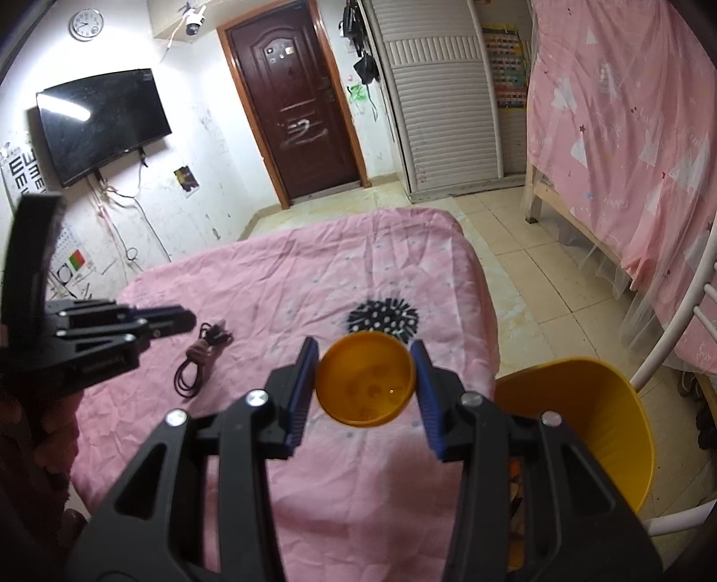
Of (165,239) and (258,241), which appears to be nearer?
(258,241)

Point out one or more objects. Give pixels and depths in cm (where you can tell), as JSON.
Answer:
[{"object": "pink tablecloth", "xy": [287, 287], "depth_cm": 25.6}, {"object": "pink-draped bed", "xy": [628, 134]}, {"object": "tan wrap", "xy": [200, 356], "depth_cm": 20.7}, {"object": "small orange cup", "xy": [364, 384], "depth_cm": 11.3}, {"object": "large yellow bin", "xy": [578, 425]}]

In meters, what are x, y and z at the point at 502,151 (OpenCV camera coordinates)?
(1.084, -1.016, 1.779)

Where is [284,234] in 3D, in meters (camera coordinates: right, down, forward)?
(-0.094, -0.058, 0.322)

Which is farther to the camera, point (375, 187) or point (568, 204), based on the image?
point (375, 187)

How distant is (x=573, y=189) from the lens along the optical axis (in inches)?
38.11

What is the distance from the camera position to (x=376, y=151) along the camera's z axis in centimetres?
234.9

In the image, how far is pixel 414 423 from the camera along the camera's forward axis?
133mm

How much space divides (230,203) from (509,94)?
2.476 m

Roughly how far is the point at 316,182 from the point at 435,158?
1.248 m

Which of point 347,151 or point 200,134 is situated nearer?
point 200,134

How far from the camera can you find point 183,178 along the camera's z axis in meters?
1.543

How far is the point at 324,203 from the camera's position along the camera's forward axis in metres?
2.481

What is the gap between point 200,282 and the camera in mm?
318

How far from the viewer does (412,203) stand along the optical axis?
6.714 ft

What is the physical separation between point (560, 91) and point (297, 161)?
2.274 meters

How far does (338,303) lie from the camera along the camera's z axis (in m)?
0.221

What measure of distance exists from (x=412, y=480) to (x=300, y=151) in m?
2.707
